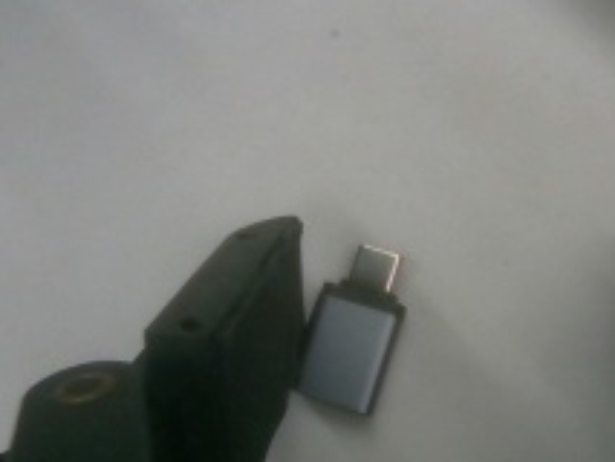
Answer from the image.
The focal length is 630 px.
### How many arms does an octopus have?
An octopus has eight arms.

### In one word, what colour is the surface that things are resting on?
White

### how far away is the point at x=538, y=88 from the camera in this shot
Estimated at 11.5 centimeters.

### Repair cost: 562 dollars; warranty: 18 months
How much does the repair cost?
562 dollars

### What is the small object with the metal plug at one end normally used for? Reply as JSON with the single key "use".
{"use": "connecting devices or cables that have different types of port"}

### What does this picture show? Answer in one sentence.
A dark gripper finger is next to a small grey USB adapter lying on a plain, pale surface.

